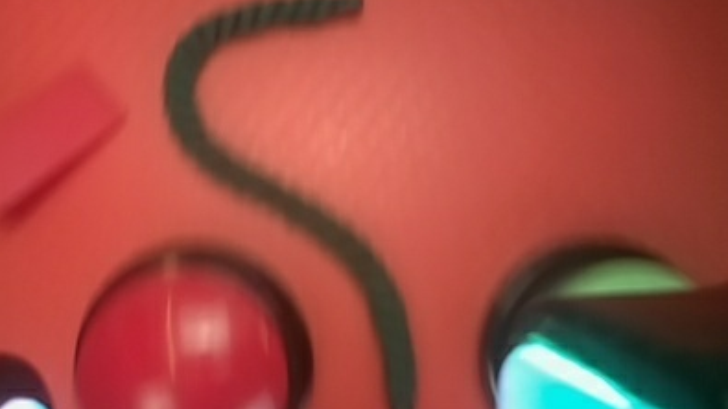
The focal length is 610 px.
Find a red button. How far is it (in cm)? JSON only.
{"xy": [188, 387], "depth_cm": 20.0}
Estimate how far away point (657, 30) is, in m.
0.247
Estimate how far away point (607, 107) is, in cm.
24.2
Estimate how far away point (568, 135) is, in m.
0.241
